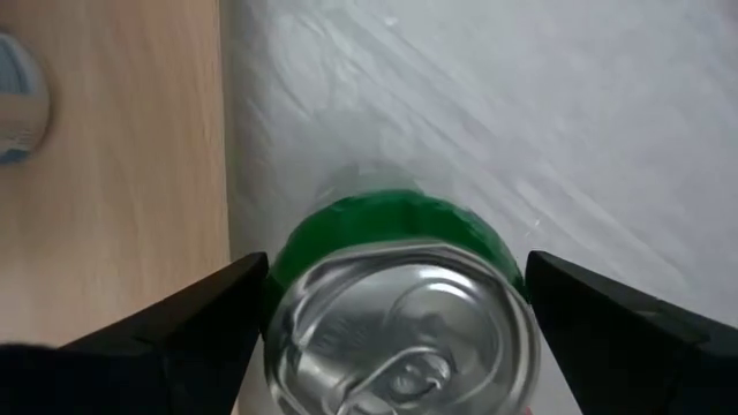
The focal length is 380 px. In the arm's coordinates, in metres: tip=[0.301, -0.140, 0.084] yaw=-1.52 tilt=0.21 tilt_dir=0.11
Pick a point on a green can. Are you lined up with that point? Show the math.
Green can: pixel (397, 311)
Spot straight below the gripper: (404, 271)
Offset right in the image ≈ -0.004 m
Offset up in the image ≈ -0.001 m
Image right, in the arm's axes = (cos(yaw), sin(yaw)) = (cos(-1.52), sin(-1.52)) = (0.051, -0.999)
Image up, in the arm's axes = (-sin(yaw), cos(yaw)) = (0.999, 0.051)
Move = offset right × image right + offset up × image up = -0.004 × (0.051, -0.999) + (-0.001) × (0.999, 0.051) = (-0.001, 0.004) m
Goal = tip + move = (0.301, -0.140) + (-0.001, 0.004) = (0.300, -0.136) m
Distance to move = √((-0.001)² + 0.004²) = 0.004 m
Lined up (within 0.02 m)? 0.004 < 0.02, so yes
